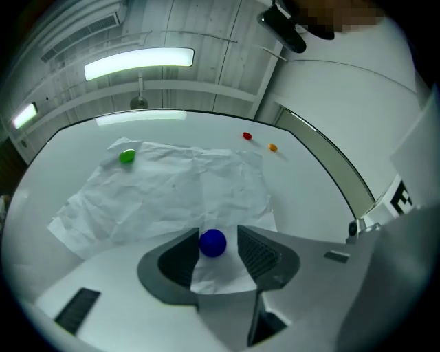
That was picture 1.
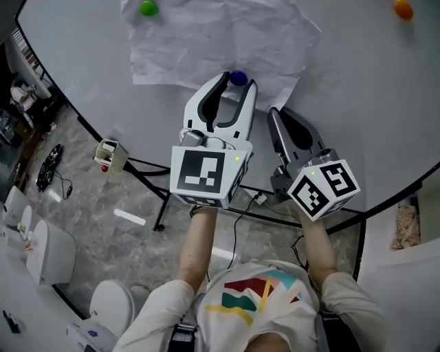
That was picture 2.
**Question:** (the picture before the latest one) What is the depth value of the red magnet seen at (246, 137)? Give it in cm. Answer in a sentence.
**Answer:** The camera depth at the red magnet seen at (246, 137) is 28.0cm.

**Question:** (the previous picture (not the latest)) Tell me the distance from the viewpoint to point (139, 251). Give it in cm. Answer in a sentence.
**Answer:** The range from the camera to point (139, 251) is 7.6cm.

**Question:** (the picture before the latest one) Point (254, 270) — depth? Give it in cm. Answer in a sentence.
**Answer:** Point (254, 270) lies at roughly 6.4cm from the camera.

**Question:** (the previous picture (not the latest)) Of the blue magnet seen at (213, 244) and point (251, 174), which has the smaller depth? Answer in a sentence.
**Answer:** In the comparison between the blue magnet seen at (213, 244) and point (251, 174), the closer to the camera is the blue magnet seen at (213, 244).

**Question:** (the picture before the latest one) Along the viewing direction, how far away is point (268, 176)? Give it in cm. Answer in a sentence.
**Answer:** The distance between the lens and point (268, 176) is 20.0cm.

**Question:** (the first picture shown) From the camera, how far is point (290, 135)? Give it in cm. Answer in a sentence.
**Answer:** Point (290, 135) appears at a camera distance of 47.1cm.

